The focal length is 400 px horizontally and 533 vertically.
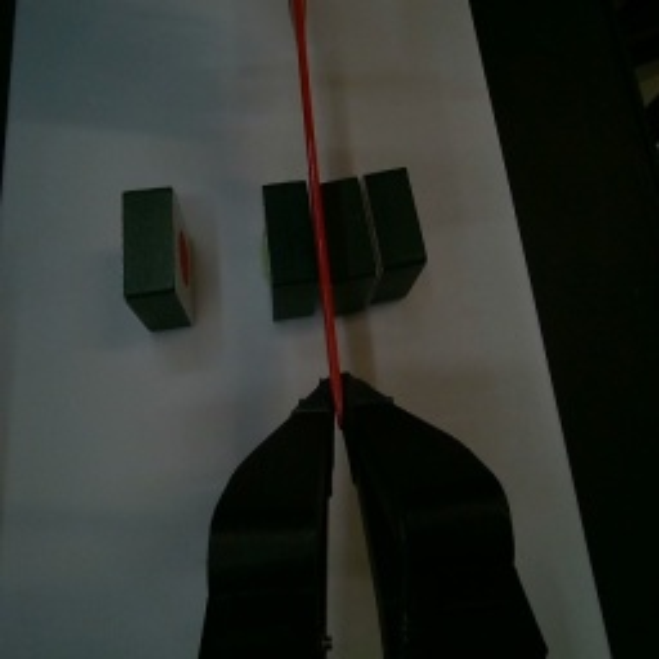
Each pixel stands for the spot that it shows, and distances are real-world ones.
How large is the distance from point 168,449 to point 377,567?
0.353 ft

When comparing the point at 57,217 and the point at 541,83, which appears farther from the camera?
the point at 541,83

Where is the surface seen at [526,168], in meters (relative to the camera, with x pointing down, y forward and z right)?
(-0.073, 0.226, 0.112)

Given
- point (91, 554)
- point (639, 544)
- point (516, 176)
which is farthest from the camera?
point (516, 176)

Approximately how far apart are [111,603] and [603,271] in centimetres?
26.8

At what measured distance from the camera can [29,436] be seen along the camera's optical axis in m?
0.169

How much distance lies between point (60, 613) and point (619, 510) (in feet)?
0.815

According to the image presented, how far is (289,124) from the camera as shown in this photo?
215mm

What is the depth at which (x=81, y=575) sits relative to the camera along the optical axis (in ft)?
0.524

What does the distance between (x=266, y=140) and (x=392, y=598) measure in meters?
0.178

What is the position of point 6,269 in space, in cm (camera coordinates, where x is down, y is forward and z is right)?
(-2.4, 18.3, -15.1)

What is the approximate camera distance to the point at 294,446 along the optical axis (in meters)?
0.095

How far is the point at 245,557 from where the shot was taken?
0.070 metres

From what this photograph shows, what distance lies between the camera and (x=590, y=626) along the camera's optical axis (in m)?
0.172

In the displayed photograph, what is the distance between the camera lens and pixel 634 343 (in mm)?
208

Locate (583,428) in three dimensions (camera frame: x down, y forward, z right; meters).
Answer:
(0.034, 0.196, 0.126)

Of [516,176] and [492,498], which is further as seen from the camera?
[516,176]

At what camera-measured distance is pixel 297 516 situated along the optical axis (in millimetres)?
72

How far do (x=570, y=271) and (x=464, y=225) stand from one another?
0.201 feet

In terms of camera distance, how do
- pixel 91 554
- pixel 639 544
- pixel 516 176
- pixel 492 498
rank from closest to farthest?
pixel 492 498 → pixel 91 554 → pixel 639 544 → pixel 516 176

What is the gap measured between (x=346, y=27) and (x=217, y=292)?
14.4 centimetres

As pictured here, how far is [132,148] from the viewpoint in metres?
0.203
